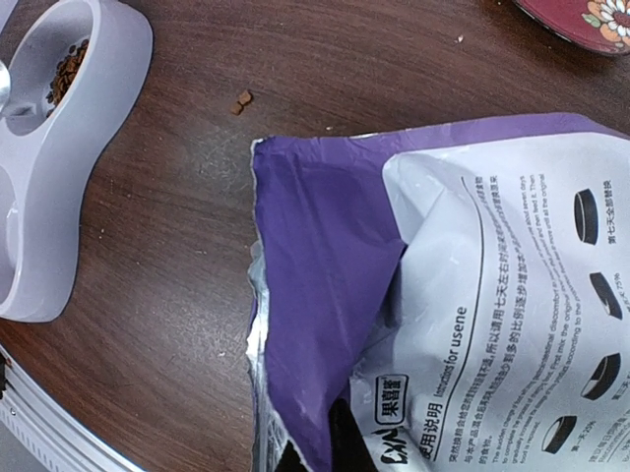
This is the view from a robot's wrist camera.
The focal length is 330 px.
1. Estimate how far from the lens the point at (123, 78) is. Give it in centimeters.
19.9cm
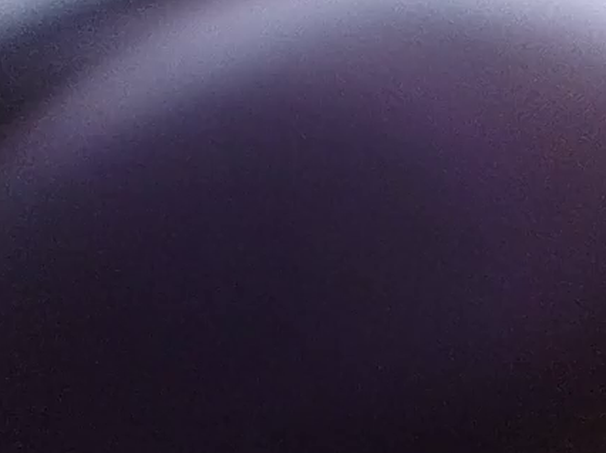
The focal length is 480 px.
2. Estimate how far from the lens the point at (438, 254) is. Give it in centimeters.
1.9cm
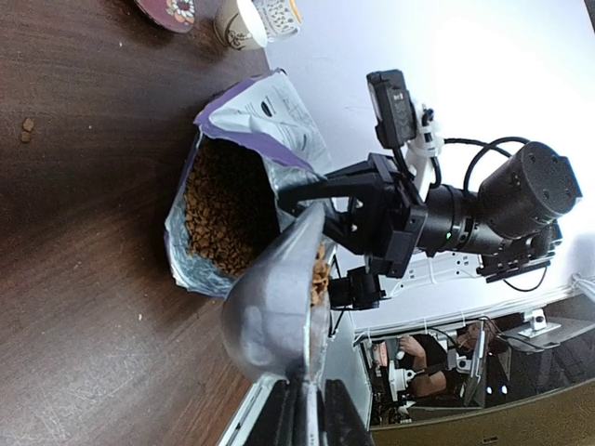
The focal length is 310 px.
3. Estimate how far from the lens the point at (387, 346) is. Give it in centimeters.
109.6cm
